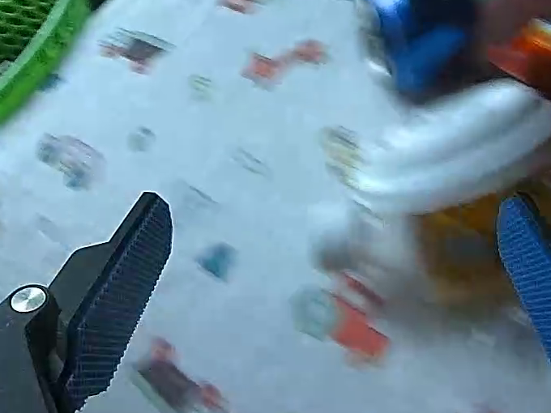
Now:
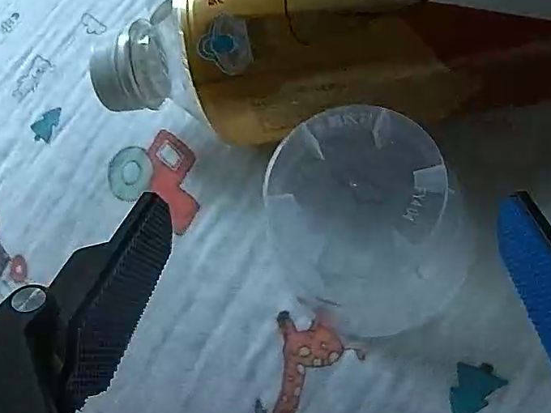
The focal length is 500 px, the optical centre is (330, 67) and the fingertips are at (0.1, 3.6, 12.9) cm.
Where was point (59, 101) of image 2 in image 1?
[228, 239]
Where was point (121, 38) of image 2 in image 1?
[346, 221]
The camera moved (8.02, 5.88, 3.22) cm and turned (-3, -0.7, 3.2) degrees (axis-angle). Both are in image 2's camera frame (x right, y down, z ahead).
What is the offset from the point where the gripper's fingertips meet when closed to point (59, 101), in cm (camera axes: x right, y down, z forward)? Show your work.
Same point in image 1: (228, 239)
Lens distortion: too large to triangulate
Depth by eye ≈ 20.4 cm
Right of the camera ≈ -12.4 cm
Down from the camera ≈ 1.5 cm
Offset = (right, down, depth) - fingertips = (-12.4, 1.5, 20.4) - (0.1, 3.6, 12.9) = (-12.5, -2.1, 7.5) cm
If I closed now, would that point be between the fingertips? no
